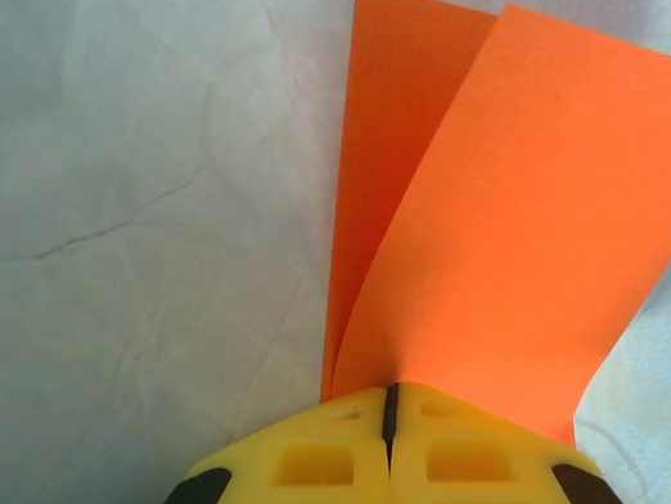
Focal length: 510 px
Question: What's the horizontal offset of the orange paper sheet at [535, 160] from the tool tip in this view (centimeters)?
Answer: 2.7 cm to the right

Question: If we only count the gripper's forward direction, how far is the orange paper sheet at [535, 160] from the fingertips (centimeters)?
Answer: 2.0 cm

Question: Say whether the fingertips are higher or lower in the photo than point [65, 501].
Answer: higher

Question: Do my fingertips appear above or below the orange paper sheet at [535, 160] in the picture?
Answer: below

